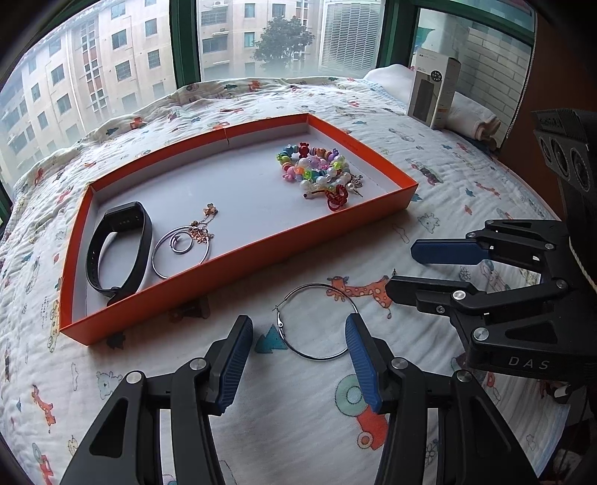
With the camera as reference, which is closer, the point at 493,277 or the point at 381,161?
the point at 493,277

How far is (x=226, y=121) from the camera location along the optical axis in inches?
12.15

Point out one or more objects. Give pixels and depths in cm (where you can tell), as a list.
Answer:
- thin silver hoop earring (317,285)
- tall grey box (435,93): 30.4 cm
- black wristband (144,231): 14.3 cm
- orange tray (261,241): 12.6 cm

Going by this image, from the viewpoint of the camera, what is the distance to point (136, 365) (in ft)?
0.343

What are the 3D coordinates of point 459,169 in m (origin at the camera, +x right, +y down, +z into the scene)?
(0.244, -0.137, 0.265)

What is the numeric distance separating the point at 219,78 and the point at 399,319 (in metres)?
0.578

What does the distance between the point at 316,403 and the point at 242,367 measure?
4.3 centimetres

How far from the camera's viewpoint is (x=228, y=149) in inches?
9.61

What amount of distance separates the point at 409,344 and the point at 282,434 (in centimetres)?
8.9

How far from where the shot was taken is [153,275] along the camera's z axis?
14.3 cm

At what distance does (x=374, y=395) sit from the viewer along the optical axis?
0.069 m

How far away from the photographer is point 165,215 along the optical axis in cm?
17.9

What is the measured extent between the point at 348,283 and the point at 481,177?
0.319 metres

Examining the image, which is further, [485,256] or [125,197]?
[125,197]

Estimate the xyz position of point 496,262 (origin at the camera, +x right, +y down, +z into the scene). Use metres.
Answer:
(0.191, 0.003, 0.161)

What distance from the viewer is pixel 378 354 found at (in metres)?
0.083

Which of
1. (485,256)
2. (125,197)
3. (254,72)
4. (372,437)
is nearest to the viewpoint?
(372,437)

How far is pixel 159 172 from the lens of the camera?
0.218 metres
